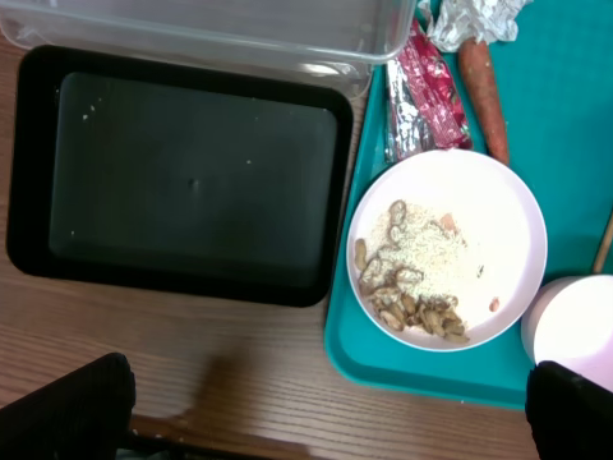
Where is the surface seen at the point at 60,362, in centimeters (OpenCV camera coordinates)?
(-23.1, 12.5, 40.2)

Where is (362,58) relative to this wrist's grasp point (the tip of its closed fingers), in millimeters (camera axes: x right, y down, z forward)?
(33, -150, 184)

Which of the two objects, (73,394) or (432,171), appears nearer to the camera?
(73,394)

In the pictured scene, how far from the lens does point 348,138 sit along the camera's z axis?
375mm

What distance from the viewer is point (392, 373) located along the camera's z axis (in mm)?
402

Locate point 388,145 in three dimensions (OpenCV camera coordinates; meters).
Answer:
(0.076, -0.078, 0.376)

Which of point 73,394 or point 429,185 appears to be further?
point 429,185

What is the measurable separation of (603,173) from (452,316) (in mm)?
203

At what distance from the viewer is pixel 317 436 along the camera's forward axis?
40.9cm

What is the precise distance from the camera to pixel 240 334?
399mm

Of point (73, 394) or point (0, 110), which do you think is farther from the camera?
point (0, 110)

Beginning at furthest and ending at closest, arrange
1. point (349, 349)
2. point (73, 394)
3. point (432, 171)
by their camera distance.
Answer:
point (349, 349) > point (432, 171) > point (73, 394)

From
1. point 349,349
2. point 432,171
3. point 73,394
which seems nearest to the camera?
point 73,394

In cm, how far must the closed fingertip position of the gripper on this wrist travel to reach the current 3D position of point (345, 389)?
33.5

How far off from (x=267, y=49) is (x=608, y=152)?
1.102 ft

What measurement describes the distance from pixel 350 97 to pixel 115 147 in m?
0.216

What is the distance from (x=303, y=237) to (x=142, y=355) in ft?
0.623

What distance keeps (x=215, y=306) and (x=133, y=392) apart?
11.91 inches

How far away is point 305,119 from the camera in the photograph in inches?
14.91

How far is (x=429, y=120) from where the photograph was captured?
353 mm

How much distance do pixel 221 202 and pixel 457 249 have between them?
0.224 meters

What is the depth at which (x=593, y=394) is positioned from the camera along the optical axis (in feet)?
0.235

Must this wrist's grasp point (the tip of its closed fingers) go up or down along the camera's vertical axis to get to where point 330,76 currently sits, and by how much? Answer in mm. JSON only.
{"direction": "up", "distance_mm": 163}

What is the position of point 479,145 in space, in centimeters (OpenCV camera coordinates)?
(16.2, -7.9, 37.7)

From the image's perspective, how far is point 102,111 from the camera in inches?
14.93

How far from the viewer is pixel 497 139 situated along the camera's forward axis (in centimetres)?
36.6

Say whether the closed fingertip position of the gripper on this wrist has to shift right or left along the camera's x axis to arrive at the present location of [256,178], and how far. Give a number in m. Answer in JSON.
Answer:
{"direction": "left", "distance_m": 0.051}
